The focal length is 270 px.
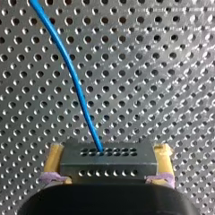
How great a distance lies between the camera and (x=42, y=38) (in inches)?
12.33

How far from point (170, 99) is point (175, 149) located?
0.076 m

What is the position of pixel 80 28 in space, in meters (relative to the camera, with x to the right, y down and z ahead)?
(-0.031, -0.090, 0.310)

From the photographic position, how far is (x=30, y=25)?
1.010ft

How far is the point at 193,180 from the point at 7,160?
0.269 metres

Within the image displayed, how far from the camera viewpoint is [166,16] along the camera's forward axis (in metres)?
0.306

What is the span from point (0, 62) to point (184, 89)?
0.750 feet

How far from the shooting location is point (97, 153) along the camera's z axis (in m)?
0.121

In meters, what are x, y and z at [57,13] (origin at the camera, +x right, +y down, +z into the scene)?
(-0.055, -0.104, 0.304)

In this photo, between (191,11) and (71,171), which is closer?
(71,171)

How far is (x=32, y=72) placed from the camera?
329 mm

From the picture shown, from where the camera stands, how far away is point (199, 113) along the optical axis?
0.353m

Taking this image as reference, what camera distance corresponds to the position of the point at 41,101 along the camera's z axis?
0.345m

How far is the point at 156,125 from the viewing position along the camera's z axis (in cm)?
36.1

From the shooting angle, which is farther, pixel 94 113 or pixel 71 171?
pixel 94 113

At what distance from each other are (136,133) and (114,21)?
14.8 centimetres

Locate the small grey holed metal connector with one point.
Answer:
(107,165)

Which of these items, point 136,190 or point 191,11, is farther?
point 191,11

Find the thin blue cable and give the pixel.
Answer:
[72, 75]
